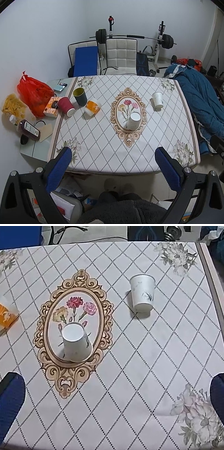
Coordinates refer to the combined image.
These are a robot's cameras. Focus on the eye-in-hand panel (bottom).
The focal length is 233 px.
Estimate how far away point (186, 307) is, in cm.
63.5
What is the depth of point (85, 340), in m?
0.528
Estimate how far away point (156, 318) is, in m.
0.615
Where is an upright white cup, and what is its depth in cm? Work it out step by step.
Position in the image: (142, 291)
Edges: (130, 294), (154, 292)
Span in pixels = √((154 − 130)² + (294 − 292)²) = 24 px
Physical span ≈ 6.5 cm
Depth = focal length × physical span / span in pixels = 233 × 6.5 / 24 = 63.1 cm
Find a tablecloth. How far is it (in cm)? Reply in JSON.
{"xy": [136, 385], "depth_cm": 51.1}
